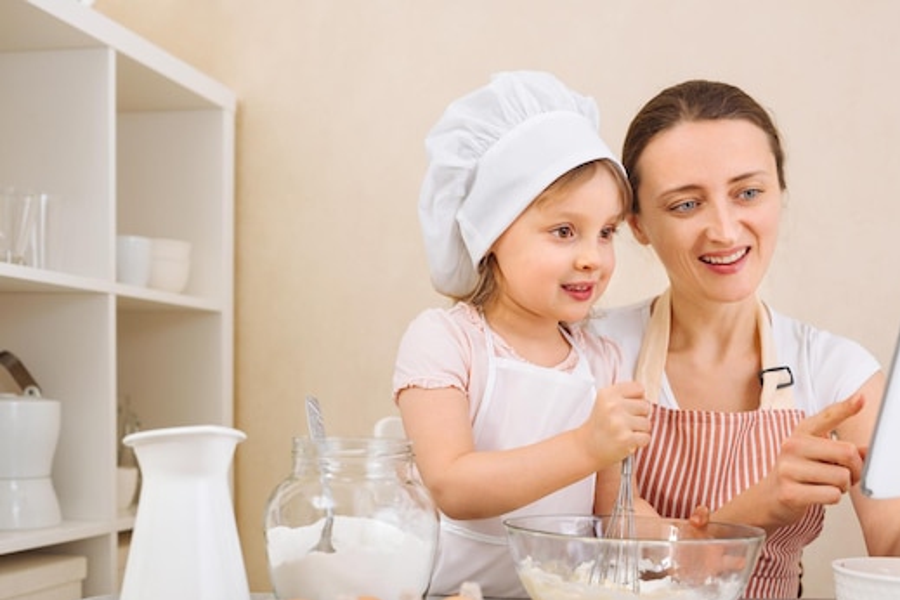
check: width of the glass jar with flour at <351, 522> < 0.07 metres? No.
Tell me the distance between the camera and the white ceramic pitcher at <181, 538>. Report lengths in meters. 1.16 metres.
